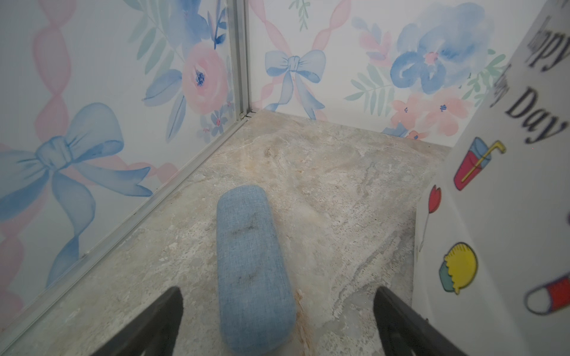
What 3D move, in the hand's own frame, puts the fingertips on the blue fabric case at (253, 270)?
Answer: 2.3 cm to the left / 4.7 cm down / 5.3 cm forward
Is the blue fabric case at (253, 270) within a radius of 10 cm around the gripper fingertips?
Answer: yep
